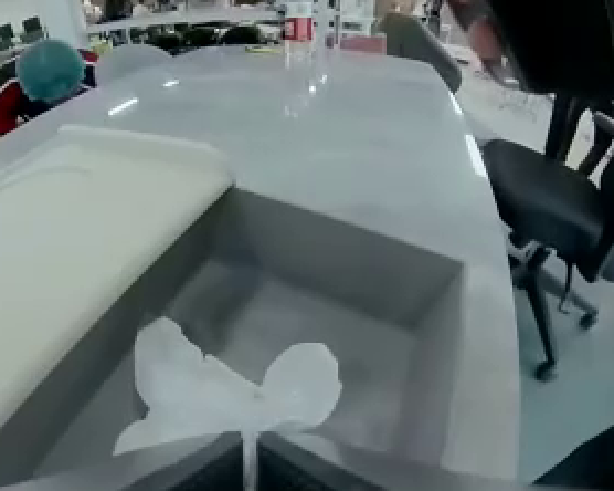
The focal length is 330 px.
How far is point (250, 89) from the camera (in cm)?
53.7

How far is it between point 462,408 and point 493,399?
19 mm

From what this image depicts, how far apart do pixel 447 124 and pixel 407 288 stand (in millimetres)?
362

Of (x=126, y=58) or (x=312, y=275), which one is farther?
(x=126, y=58)

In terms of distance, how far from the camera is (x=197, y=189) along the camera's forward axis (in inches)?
6.39

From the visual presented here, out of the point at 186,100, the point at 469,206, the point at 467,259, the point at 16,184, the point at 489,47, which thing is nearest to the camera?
the point at 489,47

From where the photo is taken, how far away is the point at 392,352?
0.187 metres

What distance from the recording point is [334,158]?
1.155ft

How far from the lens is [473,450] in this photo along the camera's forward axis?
138 millimetres

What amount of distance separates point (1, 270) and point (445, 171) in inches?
14.70

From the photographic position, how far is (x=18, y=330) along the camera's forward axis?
8.9 centimetres

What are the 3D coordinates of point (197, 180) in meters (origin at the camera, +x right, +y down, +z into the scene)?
(-0.057, -0.035, 0.169)

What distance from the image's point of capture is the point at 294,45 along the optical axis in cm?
72.2

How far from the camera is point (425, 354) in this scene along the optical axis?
0.184 meters

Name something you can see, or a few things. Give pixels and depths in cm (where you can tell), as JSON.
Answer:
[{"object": "paper", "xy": [213, 379]}, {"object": "box floor", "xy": [361, 352], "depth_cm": 18.4}]

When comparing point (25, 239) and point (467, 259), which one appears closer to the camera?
point (25, 239)

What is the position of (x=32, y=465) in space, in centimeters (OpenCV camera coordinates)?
(-11.2, 9.3, 9.3)

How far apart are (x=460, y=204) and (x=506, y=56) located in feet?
0.658
